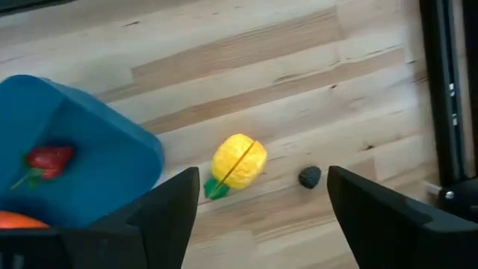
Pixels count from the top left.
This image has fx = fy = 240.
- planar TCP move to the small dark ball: 0.063 m to the right, 0.083 m down
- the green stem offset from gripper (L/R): 0.193 m to the left
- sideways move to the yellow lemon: 0.015 m to the left
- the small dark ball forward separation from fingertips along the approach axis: 0.140 m
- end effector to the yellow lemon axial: 0.107 m
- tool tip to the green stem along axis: 0.089 m
